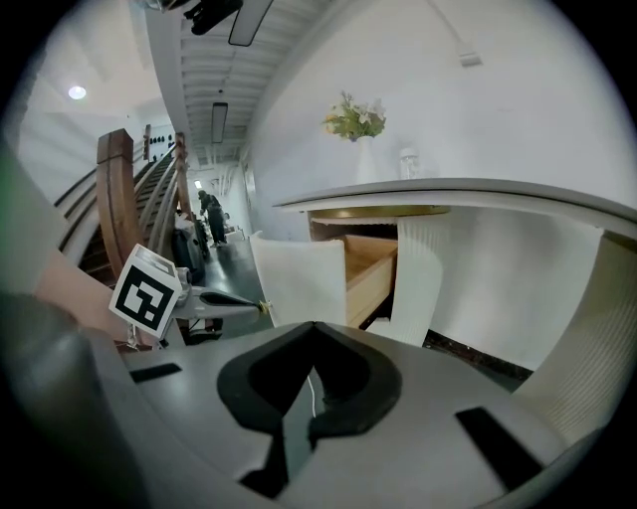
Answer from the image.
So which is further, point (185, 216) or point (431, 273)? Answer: Point (185, 216).
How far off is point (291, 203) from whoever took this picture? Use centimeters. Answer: 26.0 cm.
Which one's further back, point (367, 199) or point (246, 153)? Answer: Point (246, 153).
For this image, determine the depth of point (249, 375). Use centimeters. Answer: 4.9 cm.
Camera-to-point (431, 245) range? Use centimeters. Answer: 24.2 cm.
